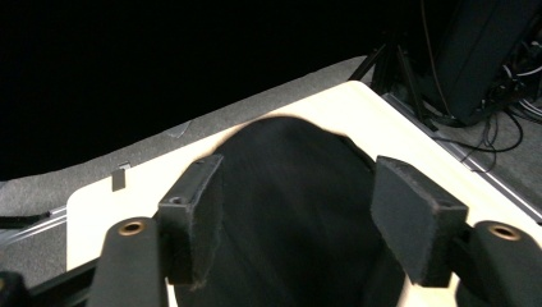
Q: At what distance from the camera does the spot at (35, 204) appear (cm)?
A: Its depth is about 121 centimetres.
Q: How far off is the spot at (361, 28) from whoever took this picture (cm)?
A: I'd estimate 128 centimetres.
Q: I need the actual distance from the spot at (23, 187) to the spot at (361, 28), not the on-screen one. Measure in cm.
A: That's roughly 172 centimetres.
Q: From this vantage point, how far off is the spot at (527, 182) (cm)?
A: The depth is 115 centimetres.
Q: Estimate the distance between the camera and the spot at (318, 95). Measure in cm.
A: Maybe 58 centimetres.
